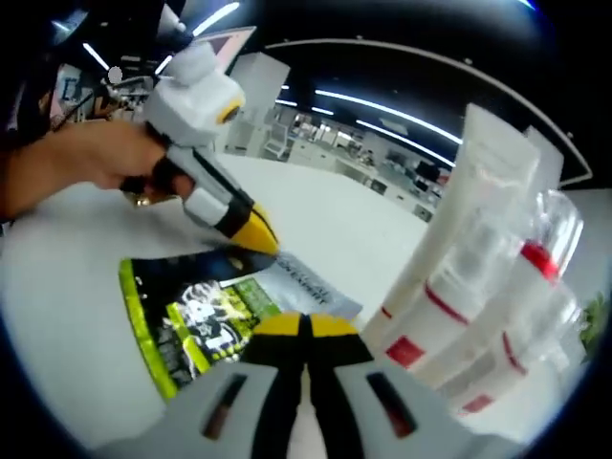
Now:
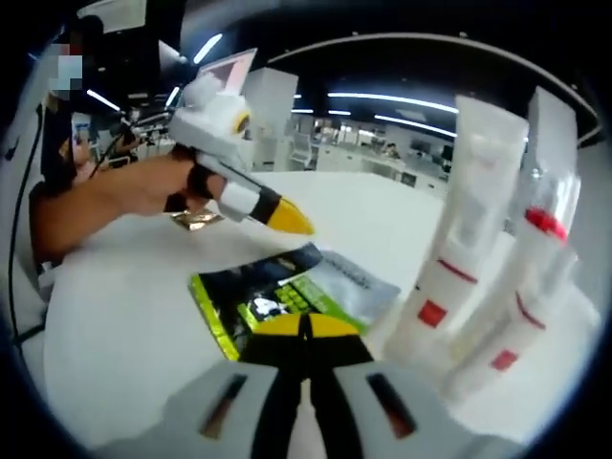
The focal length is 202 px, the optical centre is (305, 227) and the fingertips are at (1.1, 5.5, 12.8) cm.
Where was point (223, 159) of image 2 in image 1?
[199, 148]
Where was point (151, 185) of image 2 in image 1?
[114, 159]
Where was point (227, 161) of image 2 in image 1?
[203, 150]
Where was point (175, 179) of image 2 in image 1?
[141, 162]
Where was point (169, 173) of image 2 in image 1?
[136, 153]
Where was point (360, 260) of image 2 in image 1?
[322, 269]
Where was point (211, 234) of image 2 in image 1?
[158, 214]
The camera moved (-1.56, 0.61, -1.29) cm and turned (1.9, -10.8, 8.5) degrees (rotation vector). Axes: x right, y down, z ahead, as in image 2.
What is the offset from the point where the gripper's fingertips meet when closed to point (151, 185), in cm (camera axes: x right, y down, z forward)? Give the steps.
Match in image 1: (114, 159)
Lens distortion: too large to triangulate
Depth ~ 13.8 cm
Right of the camera ~ -13.7 cm
Down from the camera ~ -3.7 cm
Offset = (right, down, depth) - fingertips = (-13.7, -3.7, 13.8) - (1.1, 5.5, 12.8) = (-14.8, -9.2, 1.0) cm
Between the fingers? no
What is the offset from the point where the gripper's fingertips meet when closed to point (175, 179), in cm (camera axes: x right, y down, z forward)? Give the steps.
Match in image 1: (141, 162)
Lens distortion: too large to triangulate
Depth ~ 14.6 cm
Right of the camera ~ -11.3 cm
Down from the camera ~ -4.2 cm
Offset = (right, down, depth) - fingertips = (-11.3, -4.2, 14.6) - (1.1, 5.5, 12.8) = (-12.4, -9.7, 1.8) cm
Between the fingers? no
